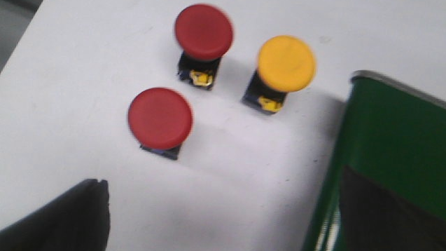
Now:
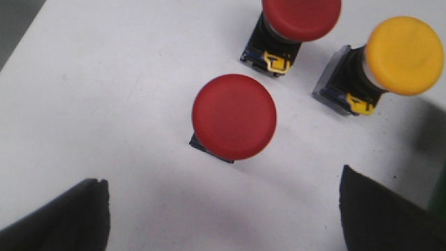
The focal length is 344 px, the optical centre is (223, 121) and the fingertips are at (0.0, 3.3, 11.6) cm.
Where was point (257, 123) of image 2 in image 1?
[176, 121]
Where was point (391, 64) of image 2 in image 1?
[275, 70]
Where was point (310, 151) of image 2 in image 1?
[243, 146]
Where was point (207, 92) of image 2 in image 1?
[137, 102]
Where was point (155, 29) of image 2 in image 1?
[106, 61]
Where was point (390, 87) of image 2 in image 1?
[277, 87]
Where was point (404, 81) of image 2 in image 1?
[287, 82]
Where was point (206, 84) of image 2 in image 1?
[135, 96]
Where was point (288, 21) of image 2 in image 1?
[196, 46]
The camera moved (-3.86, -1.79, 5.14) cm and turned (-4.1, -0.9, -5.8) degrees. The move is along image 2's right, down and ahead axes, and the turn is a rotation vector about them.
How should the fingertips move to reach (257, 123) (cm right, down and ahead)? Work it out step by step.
In image 1: (176, 121)
Lens distortion: small
Corrected for the turn = (176, 121) rotated by (4.1, 0.9, 5.8) degrees = (183, 92)
Shift in x = 183 − 257 = -74 px
Pixels from centre = 183 − 223 = -40 px
Depth = (focal length × move right − pixels from centre × move ahead) ÷ shift = (344 × (-3.86) − (-40) × 5.14) ÷ (-74) = (-1327.84 − (-205.6)) ÷ (-74) = -1122.24 ÷ (-74) = 15.2 cm
Right of the camera = (x − centre x) × depth ÷ focal length = (257 − 223) × 15.2 ÷ 344 = 1.5 cm
Down from the camera = (y − centre y) × depth ÷ focal length = (123 − 121) × 15.2 ÷ 344 = 0.1 cm
Offset = (right, down, depth) − fingertips = (1.5, 0.1, 15.2) − (0.0, 3.3, 11.6) = (1.5, -3.2, 3.6) cm
Between the fingers? no
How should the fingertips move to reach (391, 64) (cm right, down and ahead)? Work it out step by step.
In image 1: (275, 70)
Lens distortion: small
Corrected for the turn = (275, 70) rotated by (4.1, 0.9, 5.8) degrees = (287, 50)
Shift in x = 287 − 391 = -104 px
Pixels from centre = 287 − 223 = 64 px
Depth = (focal length × move right − pixels from centre × move ahead) ÷ shift = (344 × (-3.86) − 64 × 5.14) ÷ (-104) = (-1327.84 − 328.96) ÷ (-104) = -1656.8 ÷ (-104) = 15.9 cm
Right of the camera = (x − centre x) × depth ÷ focal length = (391 − 223) × 15.9 ÷ 344 = 7.8 cm
Down from the camera = (y − centre y) × depth ÷ focal length = (64 − 121) × 15.9 ÷ 344 = -2.6 cm
Offset = (right, down, depth) − fingertips = (7.8, -2.6, 15.9) − (0.0, 3.3, 11.6) = (7.8, -5.9, 4.3) cm
Between the fingers? no
